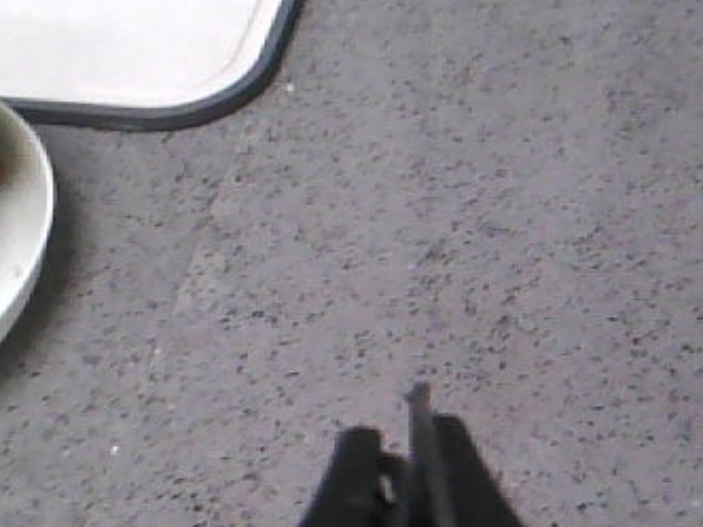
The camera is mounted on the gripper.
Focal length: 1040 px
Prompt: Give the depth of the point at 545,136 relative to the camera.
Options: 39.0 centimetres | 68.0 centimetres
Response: 39.0 centimetres

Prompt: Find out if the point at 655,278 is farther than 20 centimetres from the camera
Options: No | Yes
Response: Yes

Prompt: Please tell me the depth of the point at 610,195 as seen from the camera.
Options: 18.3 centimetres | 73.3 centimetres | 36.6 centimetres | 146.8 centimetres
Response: 36.6 centimetres

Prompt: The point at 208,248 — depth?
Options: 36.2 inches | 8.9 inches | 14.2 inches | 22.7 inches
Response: 14.2 inches

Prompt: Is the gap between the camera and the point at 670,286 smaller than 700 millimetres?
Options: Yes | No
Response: Yes

